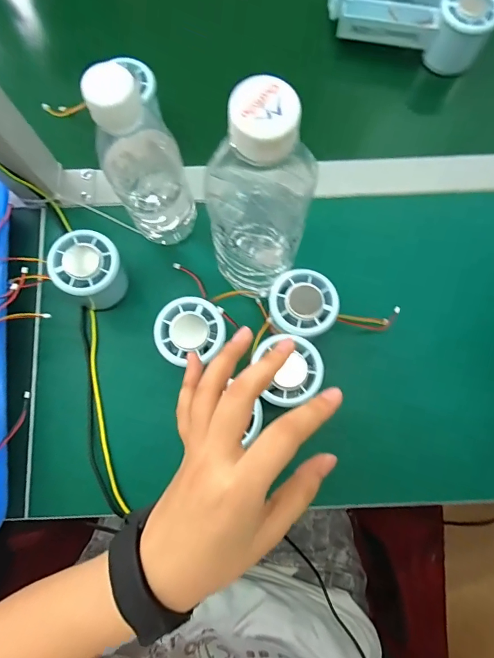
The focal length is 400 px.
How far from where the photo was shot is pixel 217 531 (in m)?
0.211

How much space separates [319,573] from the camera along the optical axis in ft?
1.626

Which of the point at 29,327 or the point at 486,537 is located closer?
the point at 29,327

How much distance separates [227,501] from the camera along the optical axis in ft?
0.685

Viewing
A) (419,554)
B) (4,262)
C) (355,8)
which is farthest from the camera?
(419,554)

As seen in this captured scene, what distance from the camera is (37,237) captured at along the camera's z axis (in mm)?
401

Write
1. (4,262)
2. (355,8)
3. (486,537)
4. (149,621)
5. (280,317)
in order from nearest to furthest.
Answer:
(149,621) < (280,317) < (4,262) < (355,8) < (486,537)

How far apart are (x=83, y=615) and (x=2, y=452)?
0.143m

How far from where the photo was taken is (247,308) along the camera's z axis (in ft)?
1.277

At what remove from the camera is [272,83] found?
177 mm

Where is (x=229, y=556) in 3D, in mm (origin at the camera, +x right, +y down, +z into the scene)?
(-9, 123, 219)

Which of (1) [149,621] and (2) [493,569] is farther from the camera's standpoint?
(2) [493,569]

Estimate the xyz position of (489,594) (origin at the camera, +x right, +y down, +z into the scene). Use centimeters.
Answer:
(27.3, 29.8, 45.4)

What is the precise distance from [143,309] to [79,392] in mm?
108

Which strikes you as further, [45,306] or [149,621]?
[45,306]

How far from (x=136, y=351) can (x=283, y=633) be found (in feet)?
1.044

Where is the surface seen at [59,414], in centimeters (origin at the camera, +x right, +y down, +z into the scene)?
(-18.3, 8.4, 39.4)

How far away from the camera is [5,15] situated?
0.774 m

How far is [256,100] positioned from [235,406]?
0.153 m

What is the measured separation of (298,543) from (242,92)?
0.507 m

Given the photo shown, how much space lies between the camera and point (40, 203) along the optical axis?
41.0 cm

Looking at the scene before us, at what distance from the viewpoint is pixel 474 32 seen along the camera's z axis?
15.59 inches

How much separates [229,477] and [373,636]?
0.429 m
